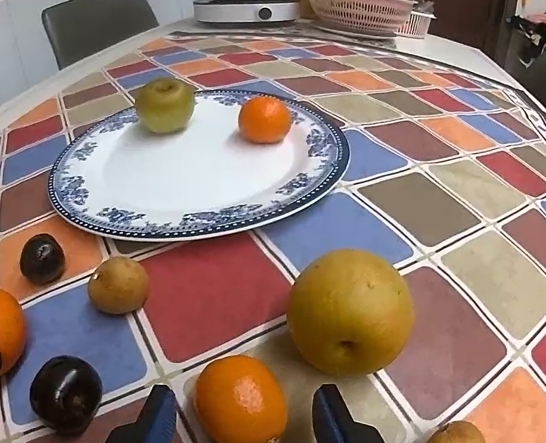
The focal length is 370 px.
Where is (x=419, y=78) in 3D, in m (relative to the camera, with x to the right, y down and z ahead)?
(0.214, -0.219, 0.486)

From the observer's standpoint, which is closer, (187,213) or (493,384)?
(493,384)

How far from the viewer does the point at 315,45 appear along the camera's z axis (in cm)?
59.4

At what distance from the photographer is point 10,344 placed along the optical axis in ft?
0.389

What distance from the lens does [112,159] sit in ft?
0.850

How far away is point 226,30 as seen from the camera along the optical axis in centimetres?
70.7

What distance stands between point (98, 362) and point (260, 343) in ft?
0.234

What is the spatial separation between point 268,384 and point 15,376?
119 millimetres

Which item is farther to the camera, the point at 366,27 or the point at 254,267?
the point at 366,27

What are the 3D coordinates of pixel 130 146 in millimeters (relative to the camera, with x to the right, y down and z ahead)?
(-111, -63, 276)

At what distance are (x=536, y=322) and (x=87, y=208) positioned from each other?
268 mm

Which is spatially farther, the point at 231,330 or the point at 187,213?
the point at 187,213

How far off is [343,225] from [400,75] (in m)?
0.377

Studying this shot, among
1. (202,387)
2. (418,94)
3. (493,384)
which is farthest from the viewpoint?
(418,94)

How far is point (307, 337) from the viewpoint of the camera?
0.123 m

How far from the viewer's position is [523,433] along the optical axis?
11.4 cm

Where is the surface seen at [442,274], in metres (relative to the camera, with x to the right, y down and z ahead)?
(0.093, 0.025, 0.185)

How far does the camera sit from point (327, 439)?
8.8 cm

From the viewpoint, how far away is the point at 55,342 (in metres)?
0.142

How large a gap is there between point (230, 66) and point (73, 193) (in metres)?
0.327

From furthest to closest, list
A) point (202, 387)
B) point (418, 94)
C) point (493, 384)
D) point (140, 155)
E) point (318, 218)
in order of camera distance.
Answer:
point (418, 94) > point (140, 155) > point (318, 218) > point (493, 384) > point (202, 387)

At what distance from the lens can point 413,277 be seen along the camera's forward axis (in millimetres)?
181

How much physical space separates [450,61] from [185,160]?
66.1cm
